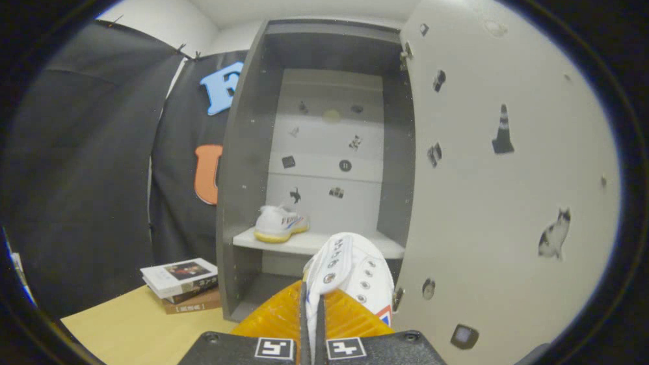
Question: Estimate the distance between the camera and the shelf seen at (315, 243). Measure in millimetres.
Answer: 417

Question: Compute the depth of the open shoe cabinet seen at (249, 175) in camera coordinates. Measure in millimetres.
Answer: 462

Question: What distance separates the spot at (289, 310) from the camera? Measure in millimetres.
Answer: 94

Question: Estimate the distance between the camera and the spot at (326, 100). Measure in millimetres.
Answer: 651

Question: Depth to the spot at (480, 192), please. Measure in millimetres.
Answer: 190

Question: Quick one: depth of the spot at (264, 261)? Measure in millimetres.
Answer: 598

